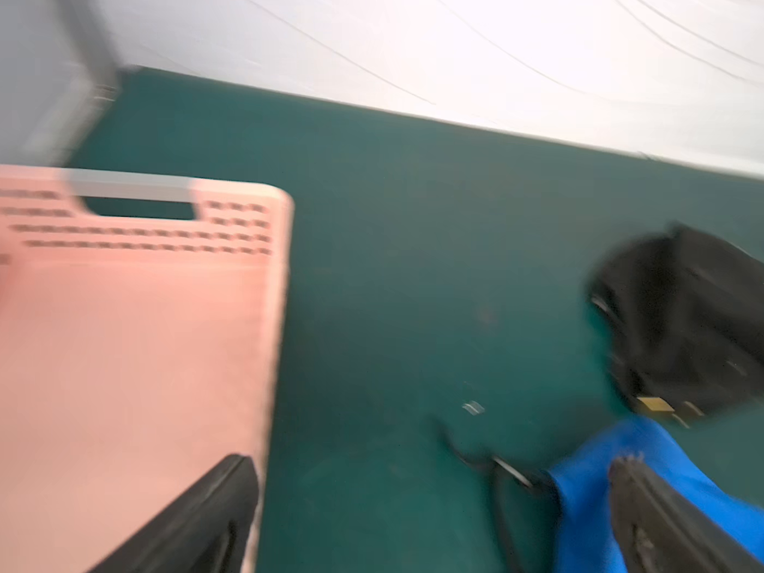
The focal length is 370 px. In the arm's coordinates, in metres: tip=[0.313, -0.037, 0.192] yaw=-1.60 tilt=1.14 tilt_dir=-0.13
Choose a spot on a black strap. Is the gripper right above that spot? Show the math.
Black strap: pixel (536, 481)
Spot straight below the gripper: (369, 535)
Offset right in the image ≈ 0.122 m
Offset up in the image ≈ 0.034 m
Image right, in the arm's axes = (cos(yaw), sin(yaw)) = (cos(-1.60), sin(-1.60)) = (-0.029, -1.000)
Image up, in the arm's axes = (-sin(yaw), cos(yaw)) = (1.000, -0.029)
Move = offset right × image right + offset up × image up = 0.122 × (-0.029, -1.000) + 0.034 × (1.000, -0.029) = (0.030, -0.123) m
New position = tip + move = (0.313, -0.037) + (0.030, -0.123) = (0.343, -0.160) m
Distance to move = √(0.030² + (-0.123)²) = 0.127 m
Lined up (within 0.02 m)? 0.127 ≥ 0.02, so no
